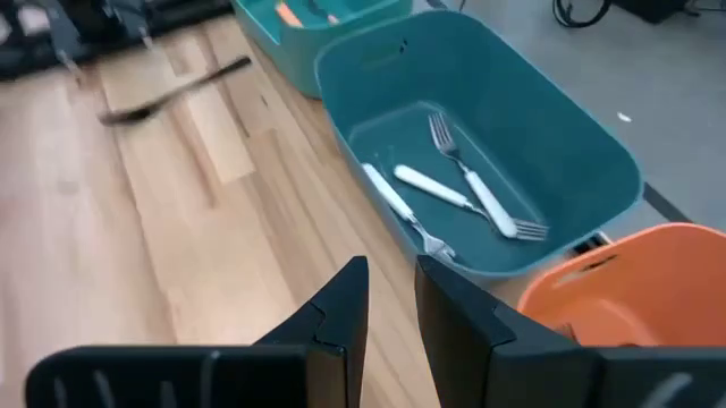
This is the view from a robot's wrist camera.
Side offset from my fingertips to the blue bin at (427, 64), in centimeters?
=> 6.7 centimeters right
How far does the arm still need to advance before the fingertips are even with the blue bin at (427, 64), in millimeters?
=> About 364 millimeters
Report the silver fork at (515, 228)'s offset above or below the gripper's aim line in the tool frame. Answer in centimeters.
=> 9.9 centimeters down
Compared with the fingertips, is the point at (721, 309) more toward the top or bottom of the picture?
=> Bottom
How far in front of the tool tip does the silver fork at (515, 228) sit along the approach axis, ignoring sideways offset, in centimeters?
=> About 25.2 centimeters
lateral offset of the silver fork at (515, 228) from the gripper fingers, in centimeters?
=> 15.0 centimeters right
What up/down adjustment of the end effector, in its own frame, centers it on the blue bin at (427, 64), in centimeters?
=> 6.1 centimeters up
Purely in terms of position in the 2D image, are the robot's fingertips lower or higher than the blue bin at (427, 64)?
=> Lower
